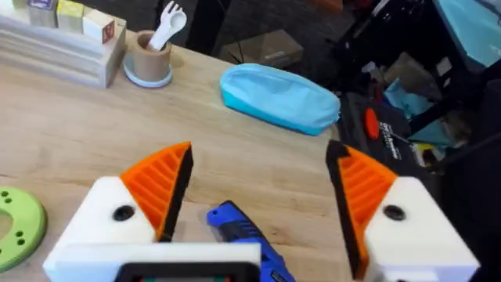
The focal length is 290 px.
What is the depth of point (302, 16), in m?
2.750
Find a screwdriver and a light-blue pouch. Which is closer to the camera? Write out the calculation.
Screwdriver: pixel (244, 233), depth ≈ 37.4 cm
Light-blue pouch: pixel (279, 97), depth ≈ 52.4 cm
Depths: 37.4 < 52.4
Closer: screwdriver
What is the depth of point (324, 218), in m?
0.487
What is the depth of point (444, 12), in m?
1.588
